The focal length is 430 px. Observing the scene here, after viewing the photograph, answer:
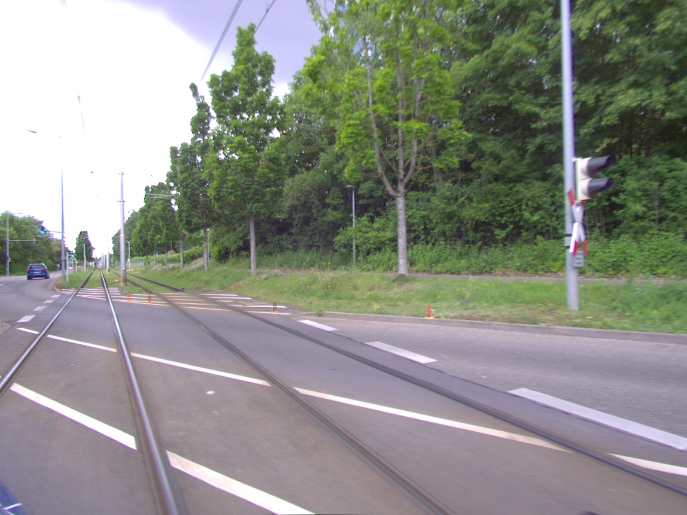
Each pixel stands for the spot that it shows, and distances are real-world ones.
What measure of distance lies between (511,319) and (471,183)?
9.77 m

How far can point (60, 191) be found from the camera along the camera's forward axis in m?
29.1

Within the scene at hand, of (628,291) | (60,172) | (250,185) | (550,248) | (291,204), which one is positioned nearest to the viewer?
(628,291)

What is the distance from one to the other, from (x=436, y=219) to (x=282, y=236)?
14511mm

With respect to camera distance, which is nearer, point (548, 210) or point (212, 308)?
point (212, 308)

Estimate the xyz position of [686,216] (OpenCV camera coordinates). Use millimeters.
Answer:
(9244, -1089, 12178)

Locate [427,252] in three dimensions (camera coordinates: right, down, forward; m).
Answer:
(3.42, -0.17, 17.84)

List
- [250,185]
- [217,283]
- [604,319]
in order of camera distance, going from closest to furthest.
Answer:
[604,319] < [250,185] < [217,283]

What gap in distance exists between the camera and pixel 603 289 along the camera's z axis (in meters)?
9.26

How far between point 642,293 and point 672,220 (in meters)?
5.56

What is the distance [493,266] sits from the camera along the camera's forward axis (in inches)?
594

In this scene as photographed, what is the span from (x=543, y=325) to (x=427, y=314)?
7.13 feet

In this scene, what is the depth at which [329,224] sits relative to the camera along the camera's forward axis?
2397 cm

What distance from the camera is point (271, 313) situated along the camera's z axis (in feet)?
35.7

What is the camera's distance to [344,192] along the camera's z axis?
24.0 m

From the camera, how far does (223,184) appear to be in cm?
1963

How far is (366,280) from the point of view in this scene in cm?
1316

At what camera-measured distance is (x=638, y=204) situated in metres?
11.7

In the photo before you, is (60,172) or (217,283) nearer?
(217,283)

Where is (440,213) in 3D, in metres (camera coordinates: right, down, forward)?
(3.89, -1.72, 17.58)

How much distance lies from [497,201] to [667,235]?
486 cm

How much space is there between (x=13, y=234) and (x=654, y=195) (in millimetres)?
92004

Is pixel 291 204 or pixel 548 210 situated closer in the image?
pixel 548 210
